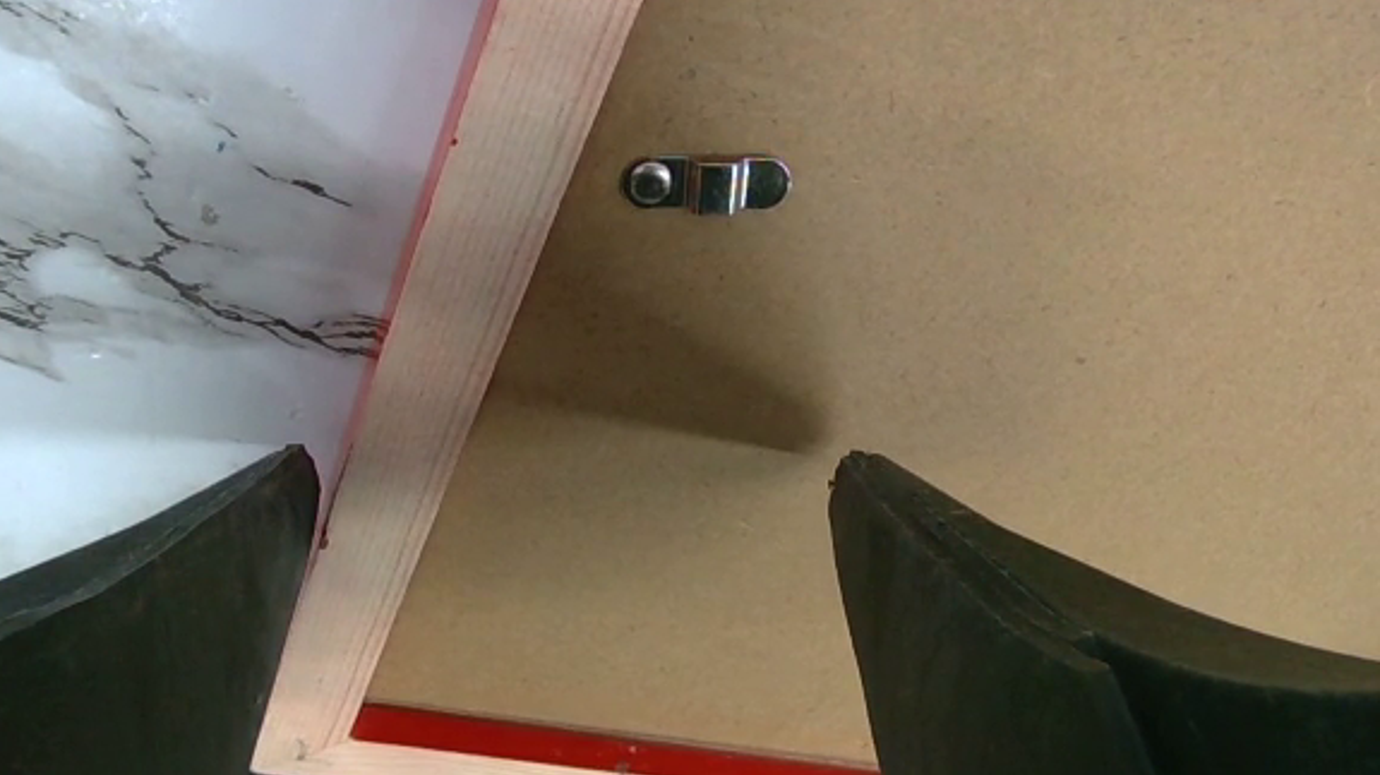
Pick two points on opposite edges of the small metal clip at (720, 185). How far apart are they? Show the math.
Real size ≈ 2.5 cm
Edges: (622, 185), (790, 185)
Size in pixels = 790 - 622 = 168 px
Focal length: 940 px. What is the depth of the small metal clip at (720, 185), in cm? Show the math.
Depth = focal length * real size / size in pixels = 940 * 2.5 / 168 = 14.0 cm
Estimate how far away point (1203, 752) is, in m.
0.06
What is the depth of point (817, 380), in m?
0.16
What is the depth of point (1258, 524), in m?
0.19
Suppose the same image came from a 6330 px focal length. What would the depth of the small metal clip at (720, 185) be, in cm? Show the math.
Depth = focal length * real size / size in pixels = 6330 * 2.5 / 168 = 94.2 cm
